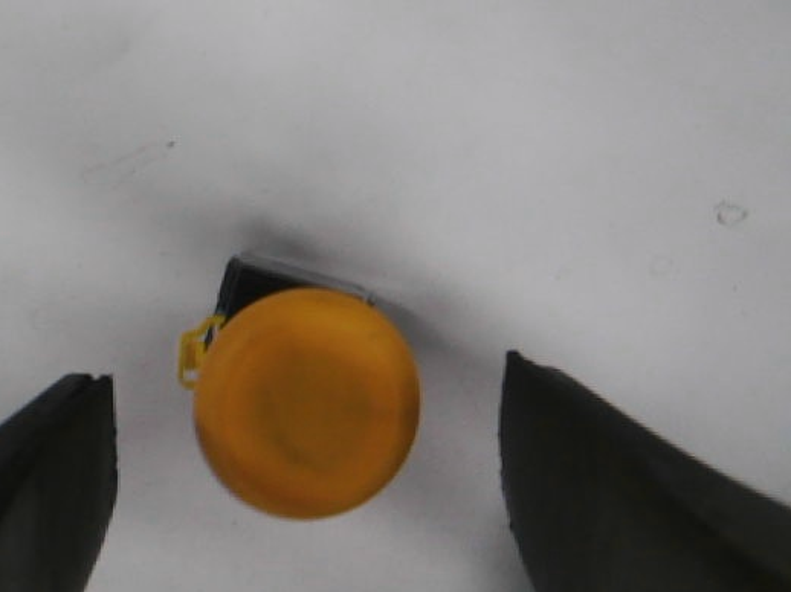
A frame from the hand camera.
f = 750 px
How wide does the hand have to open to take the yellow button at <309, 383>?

About 3.8 cm.

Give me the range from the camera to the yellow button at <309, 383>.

About 12.3 cm.

